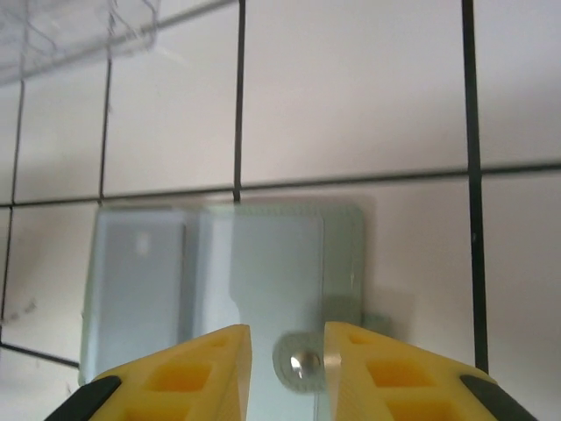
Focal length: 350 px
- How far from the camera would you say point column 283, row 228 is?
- 15.2 centimetres
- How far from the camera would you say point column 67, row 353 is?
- 21.0 centimetres
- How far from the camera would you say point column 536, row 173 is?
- 11.3 centimetres
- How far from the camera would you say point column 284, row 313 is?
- 14.8 centimetres
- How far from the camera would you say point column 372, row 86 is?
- 14.0 centimetres
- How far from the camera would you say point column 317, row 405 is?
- 13.8 centimetres
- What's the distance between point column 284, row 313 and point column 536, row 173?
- 10.6 centimetres
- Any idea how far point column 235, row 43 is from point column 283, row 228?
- 9.8 centimetres
